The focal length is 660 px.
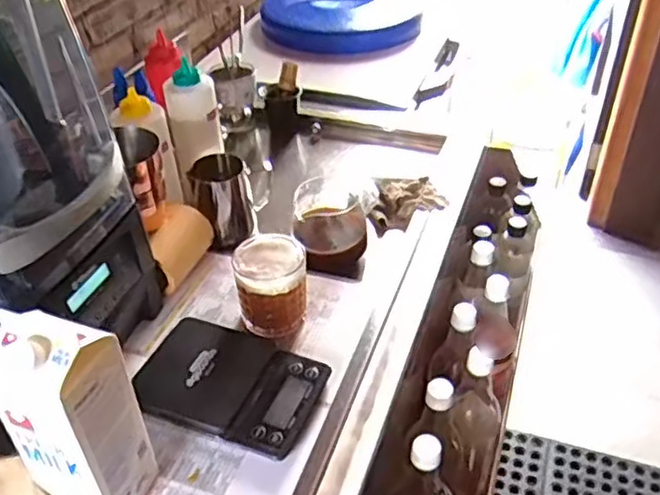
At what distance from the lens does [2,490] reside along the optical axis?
1.877 ft

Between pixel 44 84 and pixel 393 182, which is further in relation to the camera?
pixel 393 182

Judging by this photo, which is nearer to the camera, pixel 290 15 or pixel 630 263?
pixel 290 15

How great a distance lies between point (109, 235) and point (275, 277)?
18.1 centimetres

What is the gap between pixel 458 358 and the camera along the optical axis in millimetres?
886

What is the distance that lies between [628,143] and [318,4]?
3.699ft

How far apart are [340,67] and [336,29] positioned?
8.5 cm

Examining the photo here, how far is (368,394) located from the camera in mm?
701

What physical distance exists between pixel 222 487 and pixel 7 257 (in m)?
0.284

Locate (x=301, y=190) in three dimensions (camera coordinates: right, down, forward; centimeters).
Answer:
(-3.8, -7.6, 88.1)

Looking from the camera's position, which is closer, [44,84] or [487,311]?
[44,84]

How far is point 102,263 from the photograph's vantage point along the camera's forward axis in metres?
0.686

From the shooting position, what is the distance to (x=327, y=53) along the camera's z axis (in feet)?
4.603

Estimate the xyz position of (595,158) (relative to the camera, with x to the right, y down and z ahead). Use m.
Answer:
(0.867, -0.292, 2.144)

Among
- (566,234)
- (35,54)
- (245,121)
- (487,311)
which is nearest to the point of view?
(35,54)

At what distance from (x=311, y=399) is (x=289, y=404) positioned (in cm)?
2.5

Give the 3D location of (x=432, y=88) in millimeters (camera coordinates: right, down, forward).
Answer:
(204, -315, 1303)

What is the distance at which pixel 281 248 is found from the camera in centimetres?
74.9

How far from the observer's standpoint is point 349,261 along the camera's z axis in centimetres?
87.4

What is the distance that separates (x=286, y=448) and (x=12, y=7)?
18.69 inches

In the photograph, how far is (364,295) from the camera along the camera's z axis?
32.79 inches

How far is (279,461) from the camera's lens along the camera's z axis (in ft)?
2.090

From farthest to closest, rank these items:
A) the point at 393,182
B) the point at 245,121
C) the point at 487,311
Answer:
1. the point at 245,121
2. the point at 393,182
3. the point at 487,311
